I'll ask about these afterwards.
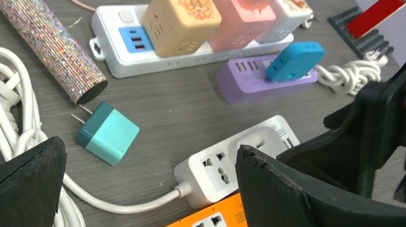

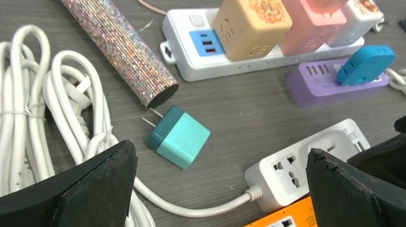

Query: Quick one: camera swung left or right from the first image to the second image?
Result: left
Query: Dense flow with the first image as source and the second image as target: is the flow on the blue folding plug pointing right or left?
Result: right
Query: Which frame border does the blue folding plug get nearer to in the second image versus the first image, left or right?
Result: right
